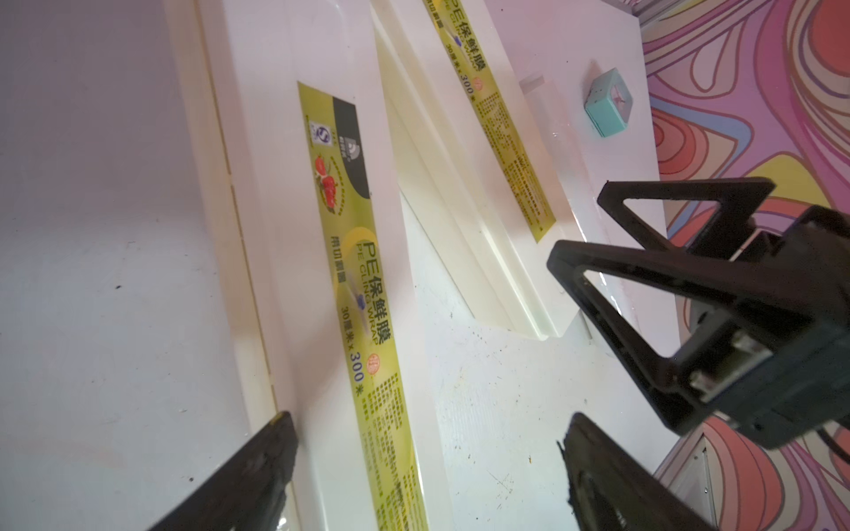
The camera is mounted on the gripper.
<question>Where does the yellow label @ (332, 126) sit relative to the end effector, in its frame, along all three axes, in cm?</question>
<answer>left: 3.9 cm / up: 7.9 cm / forward: 7.0 cm</answer>
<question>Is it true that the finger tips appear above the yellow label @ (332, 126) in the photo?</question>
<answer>no</answer>
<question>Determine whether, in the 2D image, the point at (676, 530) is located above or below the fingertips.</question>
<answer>below</answer>
